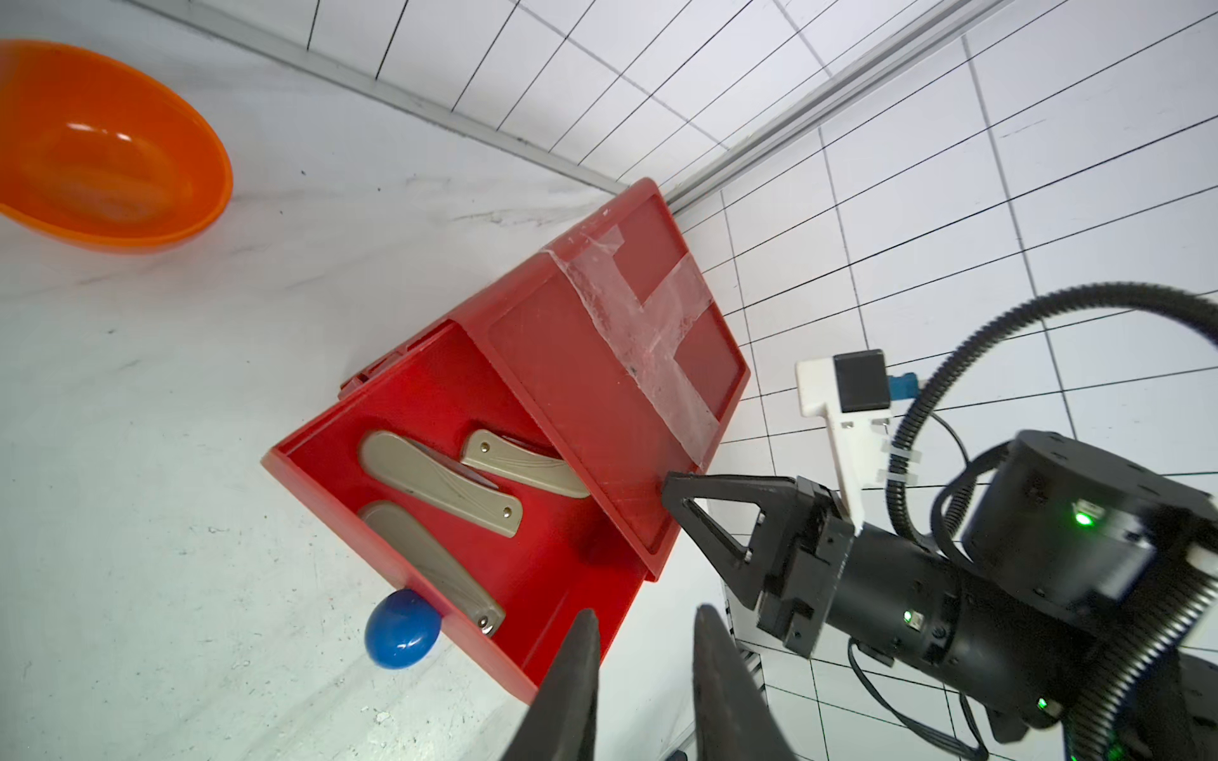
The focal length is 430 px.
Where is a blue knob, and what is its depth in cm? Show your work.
Location: (401, 626)
Opposite edges: (375, 608), (426, 655)
Size in pixels = √((426 - 375)² + (655 - 608)²) = 69 px
Actual size ≈ 3.0 cm
Depth = focal length · actual size / size in pixels = 430 · 3.0 / 69 = 18.7 cm
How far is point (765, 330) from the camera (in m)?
0.646
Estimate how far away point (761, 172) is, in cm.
64.5
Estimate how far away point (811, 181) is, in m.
0.591
